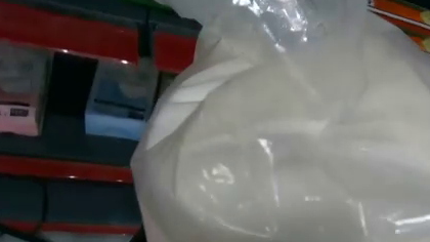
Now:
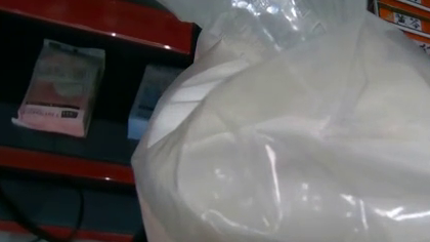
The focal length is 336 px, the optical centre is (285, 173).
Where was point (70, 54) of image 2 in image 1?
[12, 45]
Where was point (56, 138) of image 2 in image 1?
[8, 138]
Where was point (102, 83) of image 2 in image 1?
[53, 76]
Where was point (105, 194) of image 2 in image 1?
[70, 188]
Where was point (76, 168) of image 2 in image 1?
[33, 168]
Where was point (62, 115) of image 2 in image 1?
[11, 113]
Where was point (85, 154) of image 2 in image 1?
[41, 153]
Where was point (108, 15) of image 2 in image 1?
[43, 30]
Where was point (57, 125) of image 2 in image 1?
[7, 124]
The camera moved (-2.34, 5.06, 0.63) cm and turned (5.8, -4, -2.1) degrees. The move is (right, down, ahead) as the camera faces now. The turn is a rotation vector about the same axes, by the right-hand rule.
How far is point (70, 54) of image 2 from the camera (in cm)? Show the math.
Same point in image 1: (12, 45)
Lens distortion: small
Without the rotation = (12, 45) rotated by (-5.8, 4, 2.1) degrees = (61, 79)
Parallax in y = 79 - 54 = 25 px
Pixels from centre = 79 - 173 = -94 px
Depth = (focal length × move down - pixels from centre × move ahead) / parallax = (336 × 5.06 - (-94) × 0.63) / 25 = (1700.16 - (-59.22)) / 25 = 1759.38 / 25 = 70.4 cm
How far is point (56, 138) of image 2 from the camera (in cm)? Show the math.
Same point in image 1: (8, 138)
Lens distortion: small
Without the rotation = (8, 138) rotated by (-5.8, 4, 2.1) degrees = (48, 164)
Parallax in y = 164 - 138 = 26 px
Pixels from centre = 164 - 173 = -9 px
Depth = (focal length × move down - pixels from centre × move ahead) / parallax = (336 × 5.06 - (-9) × 0.63) / 26 = (1700.16 - (-5.67)) / 26 = 1705.83 / 26 = 65.6 cm
